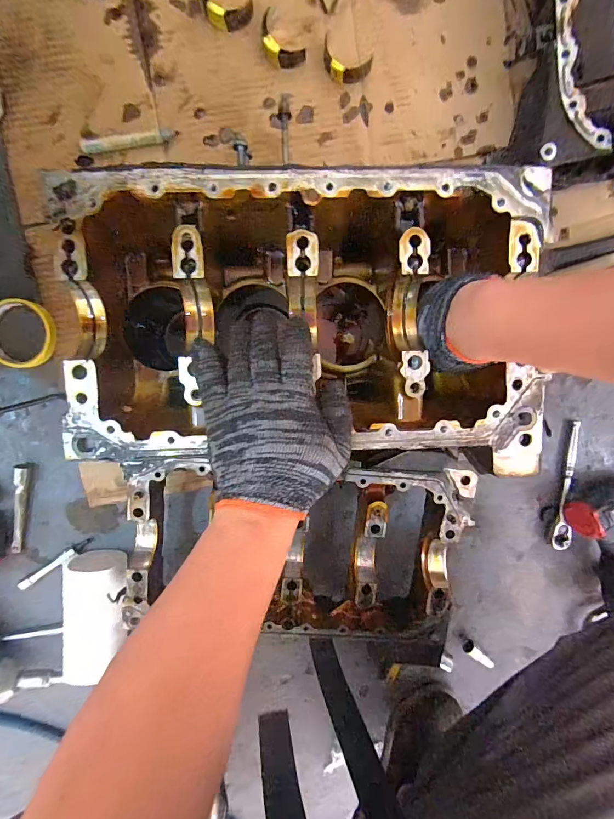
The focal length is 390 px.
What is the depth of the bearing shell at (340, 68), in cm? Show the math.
Opposite edges: (323, 49), (370, 71)
Actual span ≈ 6.6 cm
Span in pixels = √((370 - 323)² + (71 - 49)²) = 52 px
Distance = focal length · actual span / span in pixels = 390 · 6.6 / 52 = 49.5 cm
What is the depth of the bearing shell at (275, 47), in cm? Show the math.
Opposite edges: (263, 15), (304, 63)
Actual span ≈ 7.9 cm
Span in pixels = √((304 - 263)² + (63 - 15)²) = 63 px
Distance = focal length · actual span / span in pixels = 390 · 7.9 / 63 = 48.9 cm
